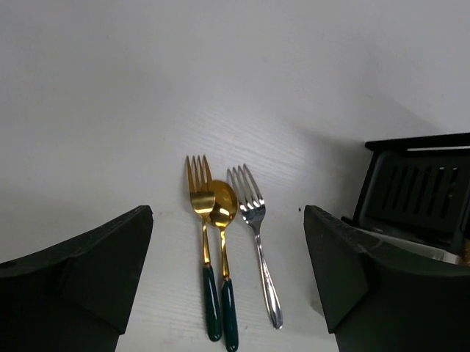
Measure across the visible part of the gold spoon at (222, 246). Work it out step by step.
True span ≈ 15.4 cm
Opposite edges: (222, 182), (223, 329)
Span in the image = √((223 - 222)² + (329 - 182)²) = 147 px
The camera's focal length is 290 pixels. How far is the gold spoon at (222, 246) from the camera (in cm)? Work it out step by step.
Distance from the camera = focal length · true span / span in the image = 290 · 15.4 / 147 = 30.4 cm
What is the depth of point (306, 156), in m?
0.330
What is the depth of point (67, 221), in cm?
24.6
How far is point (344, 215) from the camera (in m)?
0.354
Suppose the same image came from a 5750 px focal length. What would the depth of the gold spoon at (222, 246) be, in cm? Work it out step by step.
Distance from the camera = focal length · true span / span in the image = 5750 · 15.4 / 147 = 602.4 cm
